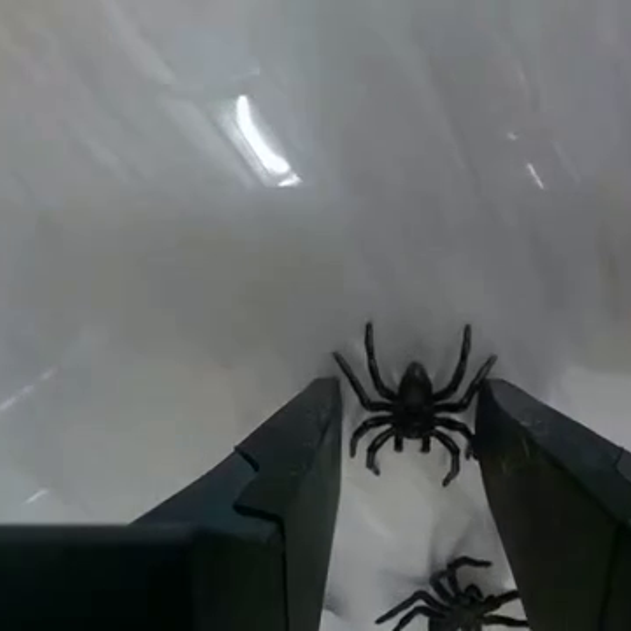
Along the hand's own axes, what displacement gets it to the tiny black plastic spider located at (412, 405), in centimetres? Left: 0.3 cm, then up: 0.4 cm, then back: 0.5 cm
